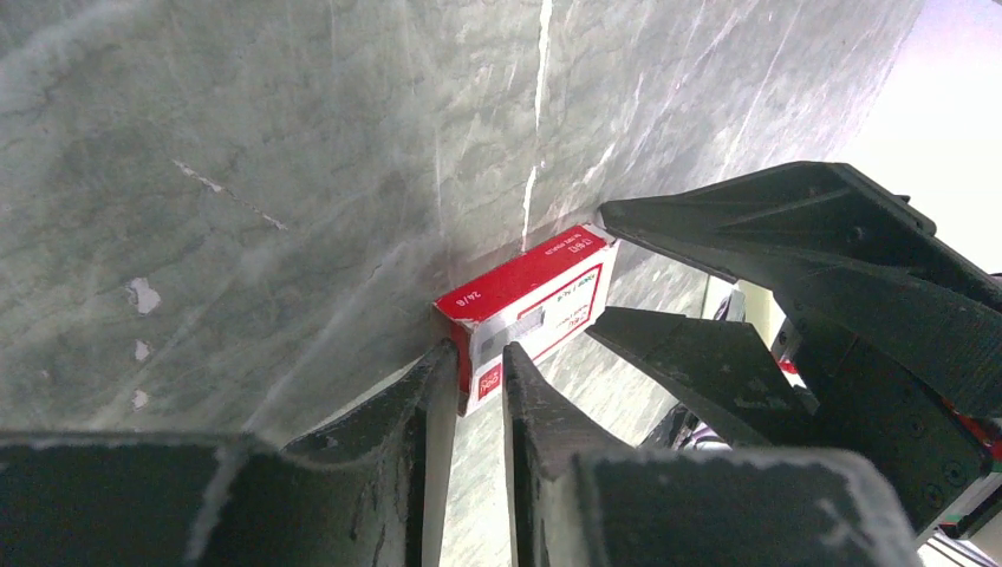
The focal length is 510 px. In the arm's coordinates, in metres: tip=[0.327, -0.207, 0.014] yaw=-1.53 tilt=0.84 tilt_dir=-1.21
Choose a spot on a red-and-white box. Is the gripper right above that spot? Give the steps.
Red-and-white box: pixel (531, 304)
Where the gripper would land: (478, 346)
Error right in the picture ≈ 0.020 m
Error up in the picture ≈ 0.005 m
Picture right, in the arm's axes = (cos(yaw), sin(yaw)) = (cos(-1.53), sin(-1.53)) = (0.041, -0.999)
Picture up, in the arm's axes = (-sin(yaw), cos(yaw)) = (0.999, 0.041)
Move = error right × picture right + error up × picture up = 0.020 × (0.041, -0.999) + 0.005 × (0.999, 0.041) = (0.006, -0.020) m
Target = tip + move = (0.327, -0.207) + (0.006, -0.020) = (0.333, -0.227) m
Distance to move = √(0.006² + (-0.020)²) = 0.021 m
Lined up (within 0.02 m)? 0.021 ≥ 0.02, so no
